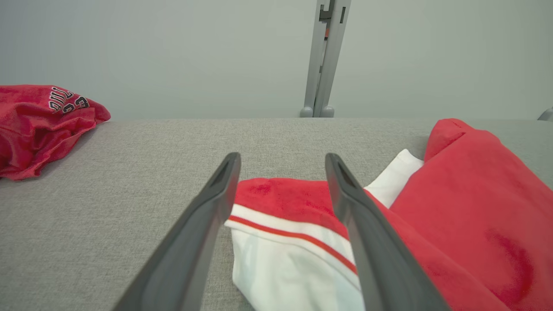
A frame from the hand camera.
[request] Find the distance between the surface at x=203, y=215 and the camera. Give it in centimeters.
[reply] 7.0
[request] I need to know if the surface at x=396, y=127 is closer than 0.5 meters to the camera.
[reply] Yes
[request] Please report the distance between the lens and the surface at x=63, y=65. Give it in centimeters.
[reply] 48.4
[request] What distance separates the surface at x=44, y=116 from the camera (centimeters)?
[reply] 23.8
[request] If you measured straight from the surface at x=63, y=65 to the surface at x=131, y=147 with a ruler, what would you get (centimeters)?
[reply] 45.0
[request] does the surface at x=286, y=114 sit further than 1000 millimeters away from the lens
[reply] No
